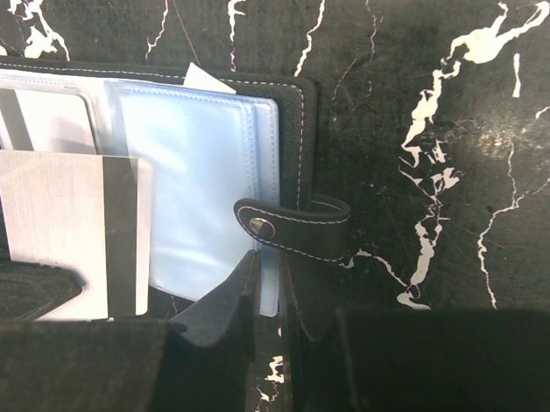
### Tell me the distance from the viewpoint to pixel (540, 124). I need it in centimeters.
Its depth is about 10.4 cm.

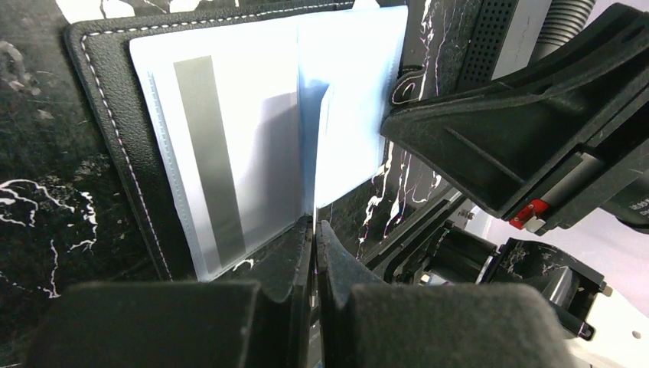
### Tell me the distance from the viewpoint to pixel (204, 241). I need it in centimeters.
Its depth is about 14.0 cm.

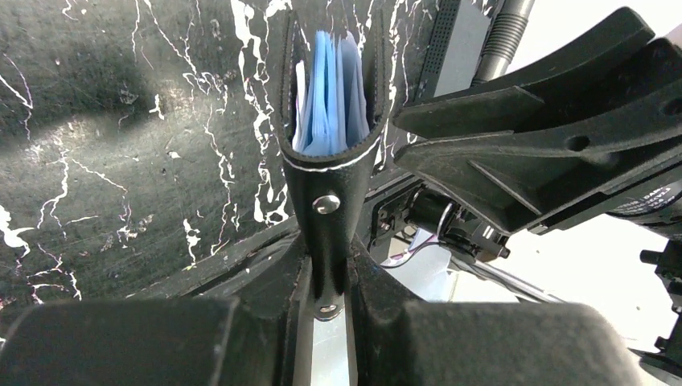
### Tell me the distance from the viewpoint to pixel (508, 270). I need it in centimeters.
Its depth is about 76.1 cm.

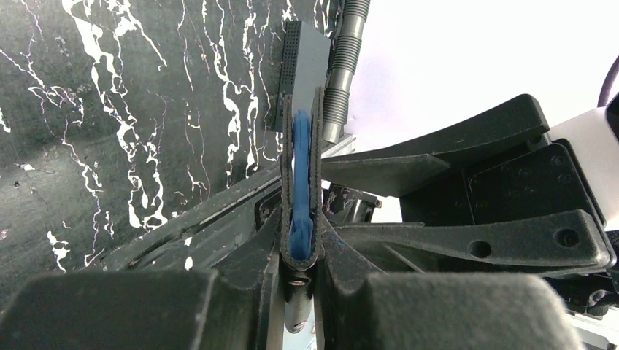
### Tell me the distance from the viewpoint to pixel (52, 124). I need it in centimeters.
Its depth is about 22.6 cm.

